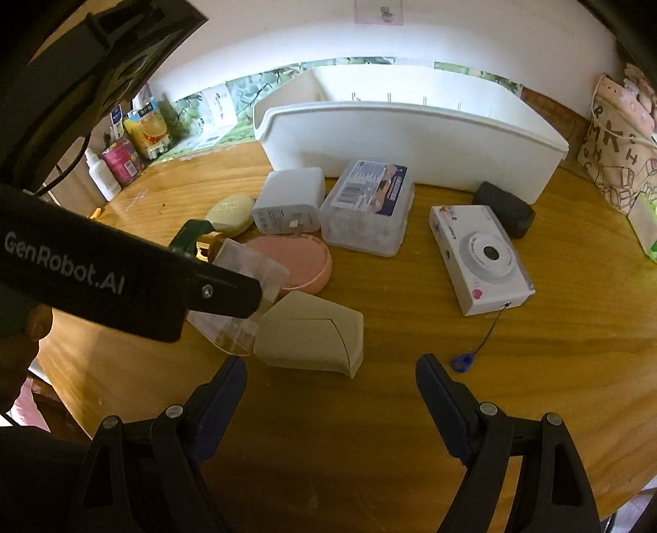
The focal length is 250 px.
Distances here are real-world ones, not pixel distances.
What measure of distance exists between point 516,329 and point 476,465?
13.1 centimetres

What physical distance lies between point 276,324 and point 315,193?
11.0cm

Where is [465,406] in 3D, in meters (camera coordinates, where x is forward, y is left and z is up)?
(0.071, -0.045, -0.040)

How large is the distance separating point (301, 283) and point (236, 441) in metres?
0.109

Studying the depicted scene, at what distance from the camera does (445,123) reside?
0.509ft

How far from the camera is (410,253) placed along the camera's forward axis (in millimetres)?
183

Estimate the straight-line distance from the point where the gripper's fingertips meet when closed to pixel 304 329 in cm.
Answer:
2.2

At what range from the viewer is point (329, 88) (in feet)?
1.057

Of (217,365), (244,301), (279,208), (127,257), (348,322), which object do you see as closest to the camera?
(127,257)

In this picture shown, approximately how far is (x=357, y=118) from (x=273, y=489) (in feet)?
0.880

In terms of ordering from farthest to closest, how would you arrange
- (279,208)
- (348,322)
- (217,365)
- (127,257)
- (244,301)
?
(279,208) → (217,365) → (348,322) → (244,301) → (127,257)

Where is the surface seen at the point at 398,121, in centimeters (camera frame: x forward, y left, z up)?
(16.6, -5.4, 13.5)

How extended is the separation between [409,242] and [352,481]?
0.169 metres

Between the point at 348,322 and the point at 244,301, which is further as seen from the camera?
the point at 348,322

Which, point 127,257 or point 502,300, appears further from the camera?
point 502,300

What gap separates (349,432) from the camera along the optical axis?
12.4 cm

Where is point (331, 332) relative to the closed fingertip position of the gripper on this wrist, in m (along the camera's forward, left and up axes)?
(0.002, 0.002, 0.014)

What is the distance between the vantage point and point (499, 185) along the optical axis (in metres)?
0.191

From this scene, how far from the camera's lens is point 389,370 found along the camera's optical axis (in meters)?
0.141

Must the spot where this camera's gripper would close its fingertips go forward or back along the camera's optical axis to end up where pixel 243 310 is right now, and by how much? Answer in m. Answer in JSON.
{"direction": "back", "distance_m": 0.025}

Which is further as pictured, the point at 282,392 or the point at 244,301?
the point at 282,392

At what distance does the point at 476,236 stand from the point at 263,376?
171 mm

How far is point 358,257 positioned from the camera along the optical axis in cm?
18.6

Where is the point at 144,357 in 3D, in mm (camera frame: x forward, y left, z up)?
(160, 153, -56)

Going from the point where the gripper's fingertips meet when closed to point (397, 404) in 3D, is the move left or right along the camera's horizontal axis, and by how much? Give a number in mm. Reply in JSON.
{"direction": "right", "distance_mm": 36}

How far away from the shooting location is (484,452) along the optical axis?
50 millimetres

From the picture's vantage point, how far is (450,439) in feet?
0.232
